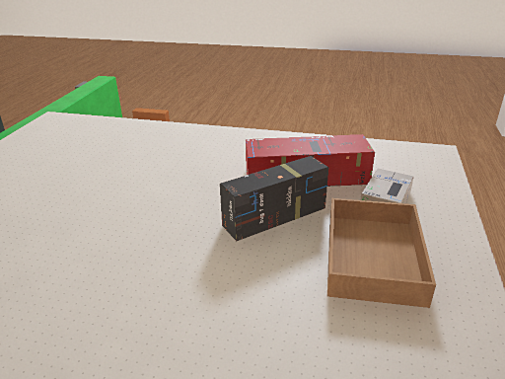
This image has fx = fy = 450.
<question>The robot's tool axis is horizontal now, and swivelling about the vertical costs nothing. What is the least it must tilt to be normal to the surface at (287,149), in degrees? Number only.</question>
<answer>90</answer>
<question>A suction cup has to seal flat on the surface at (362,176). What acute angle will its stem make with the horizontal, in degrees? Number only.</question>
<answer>0</answer>
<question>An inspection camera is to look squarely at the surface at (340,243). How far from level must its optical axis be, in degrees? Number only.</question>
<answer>90</answer>
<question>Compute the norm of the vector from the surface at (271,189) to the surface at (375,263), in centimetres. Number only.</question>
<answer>14.3</answer>
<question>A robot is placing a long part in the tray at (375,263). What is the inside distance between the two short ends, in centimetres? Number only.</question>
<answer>13.4</answer>
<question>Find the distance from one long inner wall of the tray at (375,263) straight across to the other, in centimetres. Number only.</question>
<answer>9.5</answer>
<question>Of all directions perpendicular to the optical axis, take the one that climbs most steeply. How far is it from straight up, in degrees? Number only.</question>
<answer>31</answer>
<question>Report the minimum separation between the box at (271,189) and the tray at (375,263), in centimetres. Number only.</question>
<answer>2.0</answer>
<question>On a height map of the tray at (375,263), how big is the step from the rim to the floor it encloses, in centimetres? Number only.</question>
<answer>2.8</answer>
